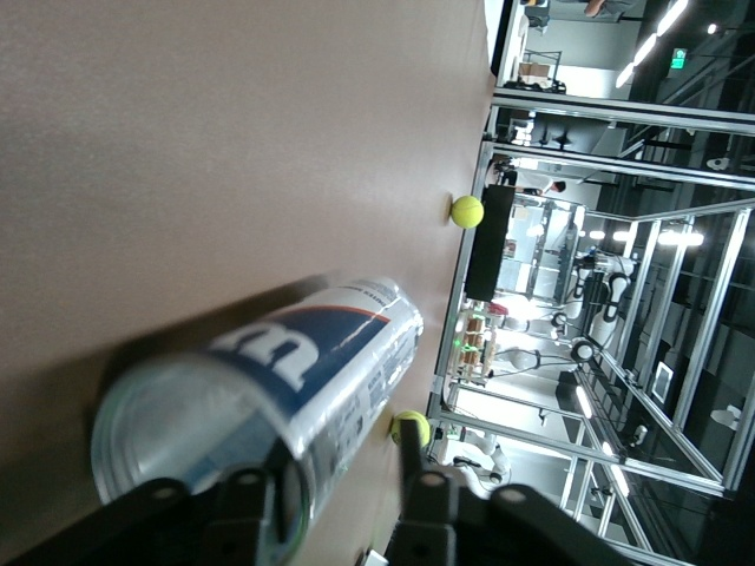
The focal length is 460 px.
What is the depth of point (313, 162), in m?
0.260
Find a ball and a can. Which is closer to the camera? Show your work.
Ball: pixel (467, 211), depth: about 94.2 cm
Can: pixel (302, 380), depth: about 15.7 cm
Compare the depths: 15.7 < 94.2
Closer to the camera: can
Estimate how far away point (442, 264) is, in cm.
100.9
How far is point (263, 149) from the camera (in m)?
0.207
